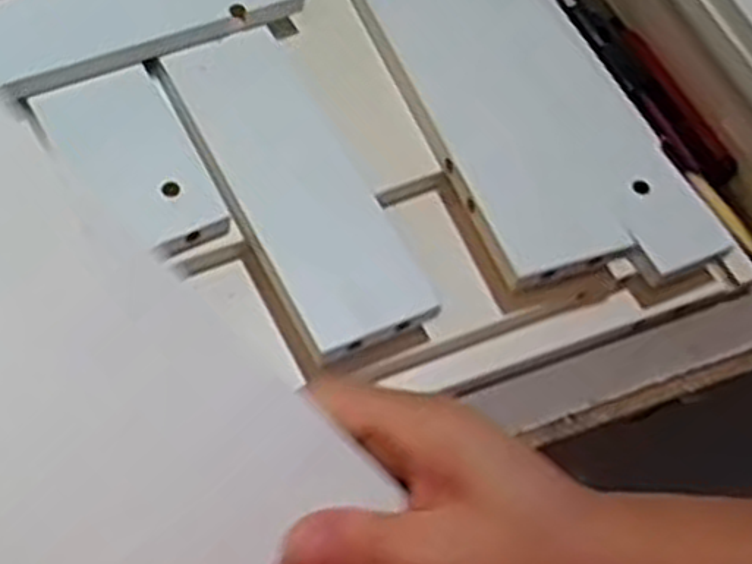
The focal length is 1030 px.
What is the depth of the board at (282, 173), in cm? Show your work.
Endpoints: (208, 43), (386, 338)
Physical span ≈ 21.8 cm
Apparent span = √((386 - 208)² + (338 - 43)²) = 345 px
Depth = focal length × physical span / apparent span = 1030 × 21.8 / 345 = 65.1 cm
